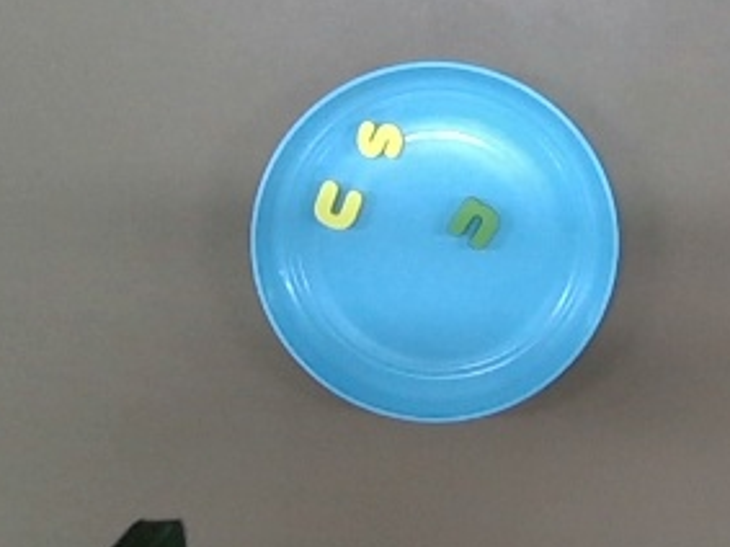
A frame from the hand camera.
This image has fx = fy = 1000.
The estimated depth of the spot at (465, 365) from the camera is 571 millimeters.
The camera is separated from the spot at (91, 210) by 589 millimeters.
In the real scene, the spot at (465, 365) and the spot at (599, 432) are separated by 90 millimeters, point to point.
